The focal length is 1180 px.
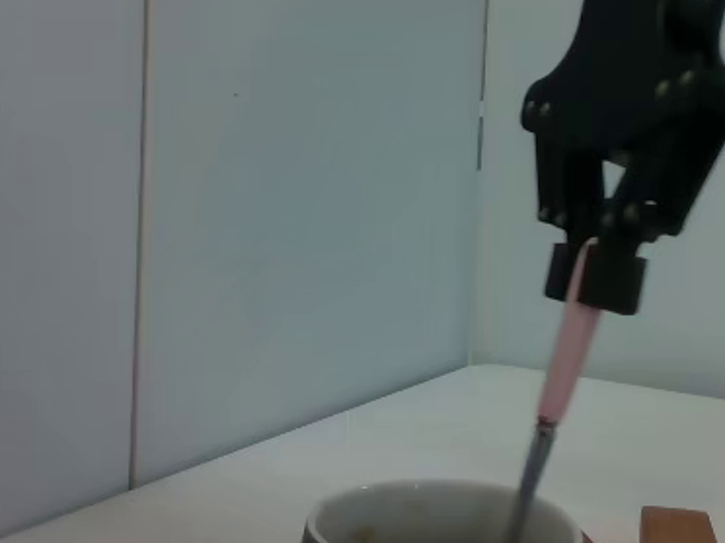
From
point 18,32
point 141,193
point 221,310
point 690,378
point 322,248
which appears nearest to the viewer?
point 18,32

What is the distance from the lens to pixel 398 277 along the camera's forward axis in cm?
88.3

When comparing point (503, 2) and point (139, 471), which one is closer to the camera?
point (139, 471)

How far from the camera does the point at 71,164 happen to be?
58.8 centimetres

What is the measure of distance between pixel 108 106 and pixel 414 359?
384mm

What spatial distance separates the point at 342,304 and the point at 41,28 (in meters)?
0.322

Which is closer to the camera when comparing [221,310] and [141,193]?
[141,193]

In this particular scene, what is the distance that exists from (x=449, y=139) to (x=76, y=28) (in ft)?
1.340

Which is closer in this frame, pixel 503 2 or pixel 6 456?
pixel 6 456

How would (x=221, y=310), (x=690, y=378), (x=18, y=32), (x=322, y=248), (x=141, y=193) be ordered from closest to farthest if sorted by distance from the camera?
(x=18, y=32), (x=141, y=193), (x=221, y=310), (x=322, y=248), (x=690, y=378)

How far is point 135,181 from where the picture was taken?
2.063 feet

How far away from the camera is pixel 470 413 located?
32.82 inches

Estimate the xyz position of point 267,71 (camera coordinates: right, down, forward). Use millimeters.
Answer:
(-58, -123, 719)

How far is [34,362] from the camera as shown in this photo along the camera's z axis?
0.582 meters

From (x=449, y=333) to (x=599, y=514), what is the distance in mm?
348

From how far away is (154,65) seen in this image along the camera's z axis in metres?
0.632

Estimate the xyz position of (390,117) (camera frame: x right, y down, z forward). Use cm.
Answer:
(2.0, -11.2, 85.2)

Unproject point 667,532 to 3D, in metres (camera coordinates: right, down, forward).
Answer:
(0.131, 0.112, 0.519)

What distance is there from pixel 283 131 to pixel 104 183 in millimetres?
159

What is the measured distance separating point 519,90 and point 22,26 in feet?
1.648

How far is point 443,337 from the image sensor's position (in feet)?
3.132

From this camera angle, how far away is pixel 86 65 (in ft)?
1.936

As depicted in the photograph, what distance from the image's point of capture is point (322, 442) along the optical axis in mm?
751
